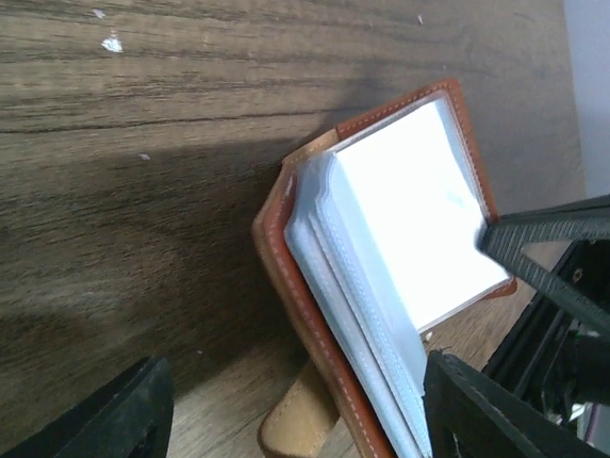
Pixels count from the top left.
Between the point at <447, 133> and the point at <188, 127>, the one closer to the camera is the point at <188, 127>.
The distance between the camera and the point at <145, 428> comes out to 8.2 cm.
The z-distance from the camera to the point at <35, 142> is 9.5 cm.
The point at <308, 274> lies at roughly 11.1 cm from the camera.
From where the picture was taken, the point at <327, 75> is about 17.6 cm away.
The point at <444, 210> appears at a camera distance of 17.8 cm.
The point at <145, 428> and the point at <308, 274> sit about 5.2 cm from each other.
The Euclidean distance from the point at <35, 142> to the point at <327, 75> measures 11.8 cm.
